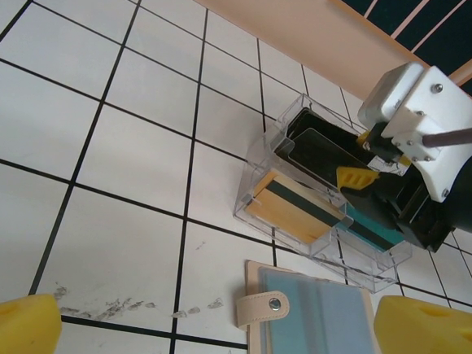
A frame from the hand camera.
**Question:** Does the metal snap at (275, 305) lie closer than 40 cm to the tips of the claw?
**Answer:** Yes.

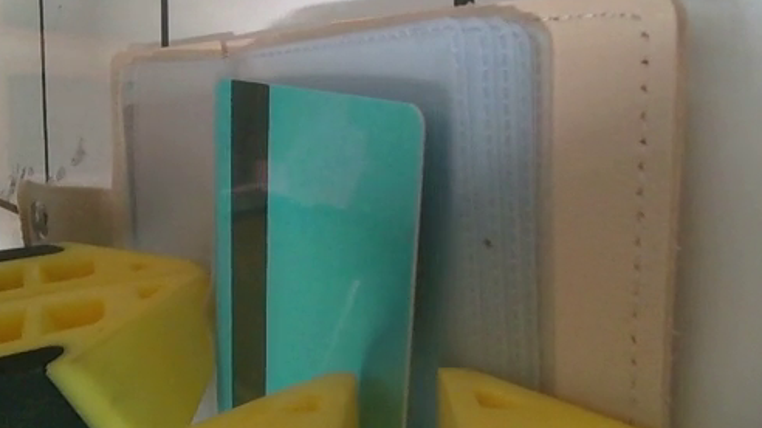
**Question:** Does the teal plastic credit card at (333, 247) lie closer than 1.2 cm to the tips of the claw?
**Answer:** No.

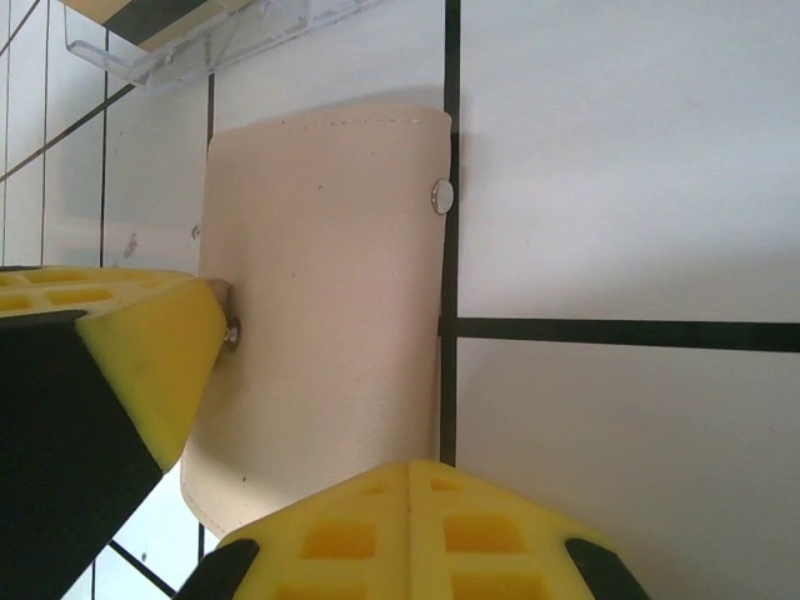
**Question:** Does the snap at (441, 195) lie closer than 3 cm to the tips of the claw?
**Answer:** No.

